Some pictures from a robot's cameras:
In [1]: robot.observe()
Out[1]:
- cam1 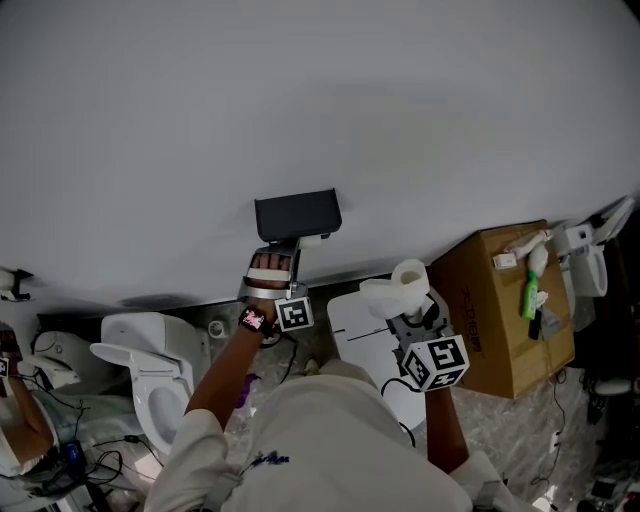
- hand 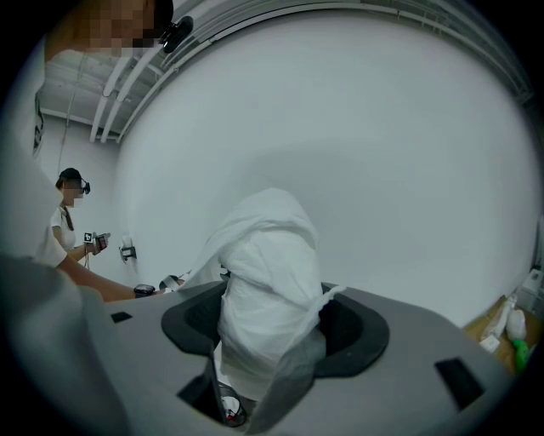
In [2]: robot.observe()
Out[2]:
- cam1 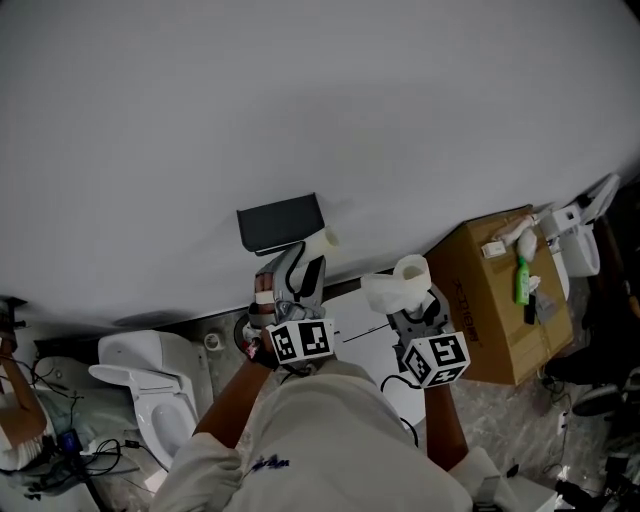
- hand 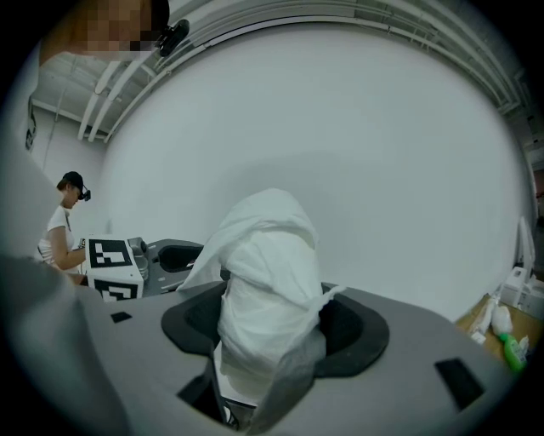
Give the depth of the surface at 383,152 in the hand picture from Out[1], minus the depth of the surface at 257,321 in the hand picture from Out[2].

183 millimetres

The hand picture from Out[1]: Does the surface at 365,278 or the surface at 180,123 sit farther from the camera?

The surface at 180,123

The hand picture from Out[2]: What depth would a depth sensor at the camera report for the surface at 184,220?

430 millimetres

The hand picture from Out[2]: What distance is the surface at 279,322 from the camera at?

72 millimetres

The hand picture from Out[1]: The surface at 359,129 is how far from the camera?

276 millimetres

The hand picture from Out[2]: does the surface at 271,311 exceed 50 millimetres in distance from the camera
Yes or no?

Yes

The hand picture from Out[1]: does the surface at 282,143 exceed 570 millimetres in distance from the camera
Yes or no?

No

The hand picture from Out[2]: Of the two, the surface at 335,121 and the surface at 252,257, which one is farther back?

The surface at 335,121

